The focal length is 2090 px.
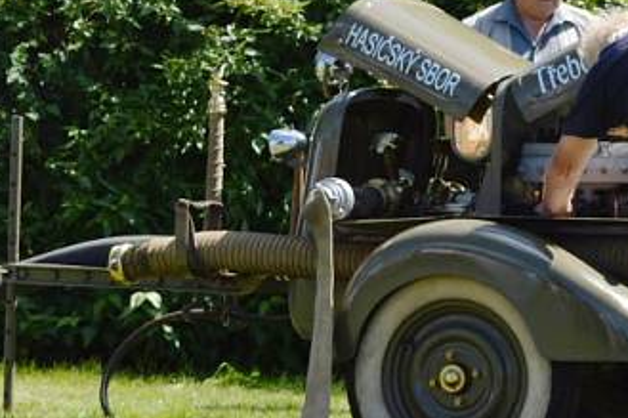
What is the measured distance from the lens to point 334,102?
7798mm

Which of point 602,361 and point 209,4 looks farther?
point 209,4

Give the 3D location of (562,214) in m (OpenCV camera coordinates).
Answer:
(0.85, 0.02, 7.12)

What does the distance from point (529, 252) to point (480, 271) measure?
0.58 ft

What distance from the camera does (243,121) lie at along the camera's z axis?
1057 centimetres

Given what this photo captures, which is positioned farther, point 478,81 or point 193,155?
point 193,155

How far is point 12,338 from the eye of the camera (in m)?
8.69

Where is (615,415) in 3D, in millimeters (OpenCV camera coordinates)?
(1142, 780, 7938)

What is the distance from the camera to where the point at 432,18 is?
25.1 feet

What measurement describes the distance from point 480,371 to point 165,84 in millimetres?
4015

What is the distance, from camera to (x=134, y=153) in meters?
10.9

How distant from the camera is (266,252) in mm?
7772

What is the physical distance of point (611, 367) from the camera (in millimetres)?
7928

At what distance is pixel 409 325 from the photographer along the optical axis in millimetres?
7277

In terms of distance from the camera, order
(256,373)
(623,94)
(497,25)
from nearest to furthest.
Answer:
(623,94), (497,25), (256,373)

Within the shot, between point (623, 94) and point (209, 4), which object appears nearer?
point (623, 94)

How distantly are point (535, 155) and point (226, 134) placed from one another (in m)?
3.38

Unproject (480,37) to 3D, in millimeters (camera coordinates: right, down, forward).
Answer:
(614, -635, 7698)

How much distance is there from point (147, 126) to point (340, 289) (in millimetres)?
3219

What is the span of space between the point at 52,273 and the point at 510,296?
7.78 ft

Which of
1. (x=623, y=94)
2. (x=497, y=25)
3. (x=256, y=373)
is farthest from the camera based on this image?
(x=256, y=373)

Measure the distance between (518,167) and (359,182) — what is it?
0.69 metres

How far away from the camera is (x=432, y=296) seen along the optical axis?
7181mm
